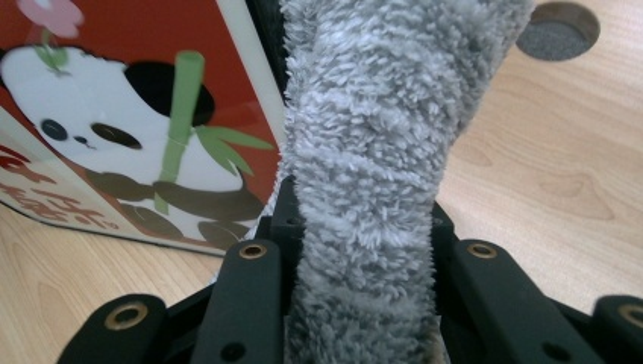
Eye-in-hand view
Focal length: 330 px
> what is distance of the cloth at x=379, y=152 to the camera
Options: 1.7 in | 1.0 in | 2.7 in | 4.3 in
2.7 in
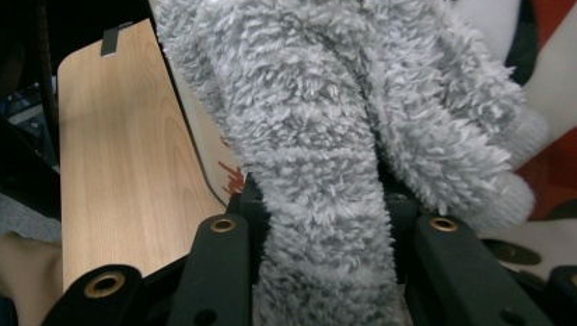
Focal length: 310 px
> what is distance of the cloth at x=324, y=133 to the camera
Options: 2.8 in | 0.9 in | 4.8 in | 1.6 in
2.8 in
